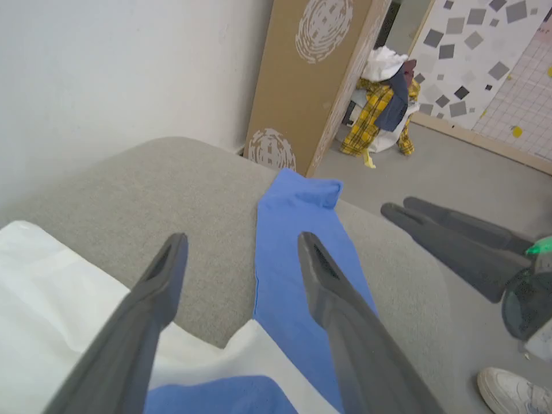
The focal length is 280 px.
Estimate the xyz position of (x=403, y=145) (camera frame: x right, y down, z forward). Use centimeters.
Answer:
(61.5, -30.1, 140.6)

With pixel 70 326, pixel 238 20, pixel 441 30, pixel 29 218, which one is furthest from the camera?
pixel 441 30

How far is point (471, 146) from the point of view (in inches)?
65.93

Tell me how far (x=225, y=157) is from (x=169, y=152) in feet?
0.288

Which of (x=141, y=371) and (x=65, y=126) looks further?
(x=65, y=126)

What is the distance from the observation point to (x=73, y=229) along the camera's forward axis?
272 mm

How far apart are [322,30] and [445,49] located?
120.1 cm

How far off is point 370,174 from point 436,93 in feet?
2.850

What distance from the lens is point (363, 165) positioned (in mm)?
1252

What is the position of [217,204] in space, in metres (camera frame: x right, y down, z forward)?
(-0.074, -0.002, 0.351)

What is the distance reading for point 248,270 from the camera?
0.282 meters

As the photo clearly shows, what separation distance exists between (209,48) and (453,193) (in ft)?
3.707

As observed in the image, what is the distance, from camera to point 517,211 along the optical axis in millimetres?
1240

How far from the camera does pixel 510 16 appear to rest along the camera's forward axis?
1.346 metres

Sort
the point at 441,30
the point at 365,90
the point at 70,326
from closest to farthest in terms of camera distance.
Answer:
the point at 70,326
the point at 365,90
the point at 441,30

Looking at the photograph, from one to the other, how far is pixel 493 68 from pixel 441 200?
91.5cm

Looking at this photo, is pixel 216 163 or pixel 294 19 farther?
pixel 294 19

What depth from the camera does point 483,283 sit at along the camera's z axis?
0.175 meters

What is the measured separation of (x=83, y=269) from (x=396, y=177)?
1212mm

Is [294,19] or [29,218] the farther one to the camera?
[294,19]

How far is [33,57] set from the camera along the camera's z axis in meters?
0.311

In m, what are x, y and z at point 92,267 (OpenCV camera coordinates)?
(-0.164, 0.055, 0.241)

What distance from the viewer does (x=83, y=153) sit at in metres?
0.444
